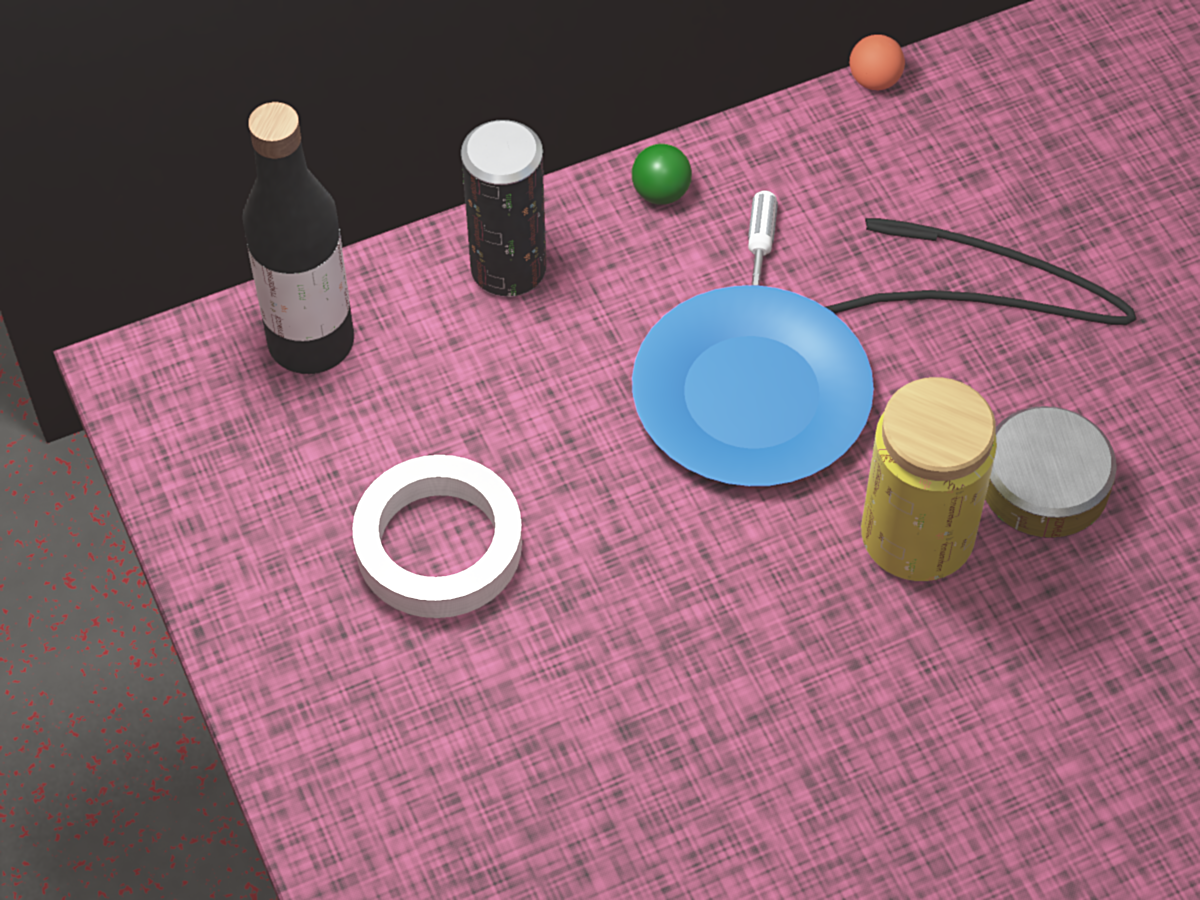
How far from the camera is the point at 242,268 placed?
2.365 meters

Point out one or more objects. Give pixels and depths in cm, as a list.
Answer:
- jar (928, 478): 156.0 cm

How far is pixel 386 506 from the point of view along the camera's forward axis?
1.674 m

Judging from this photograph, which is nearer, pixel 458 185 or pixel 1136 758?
pixel 1136 758

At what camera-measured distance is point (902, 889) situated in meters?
1.552

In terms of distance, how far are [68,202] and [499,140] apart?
0.633m

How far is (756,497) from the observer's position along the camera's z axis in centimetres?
170.0

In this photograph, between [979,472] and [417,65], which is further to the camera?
[417,65]

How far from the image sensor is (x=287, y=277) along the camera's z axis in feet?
5.443

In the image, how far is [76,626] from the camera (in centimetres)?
234.5

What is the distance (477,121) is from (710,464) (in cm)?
73.5

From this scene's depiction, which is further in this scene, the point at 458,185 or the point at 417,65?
the point at 458,185

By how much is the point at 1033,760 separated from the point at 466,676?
0.357m

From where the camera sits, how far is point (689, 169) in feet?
5.932

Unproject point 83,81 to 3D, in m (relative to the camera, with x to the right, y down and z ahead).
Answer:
(-0.417, -0.297, 2.083)

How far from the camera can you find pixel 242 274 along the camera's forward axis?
7.782 feet

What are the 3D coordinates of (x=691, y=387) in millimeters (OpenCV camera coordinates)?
(62, -42, 1741)

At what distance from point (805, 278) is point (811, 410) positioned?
4.42 inches
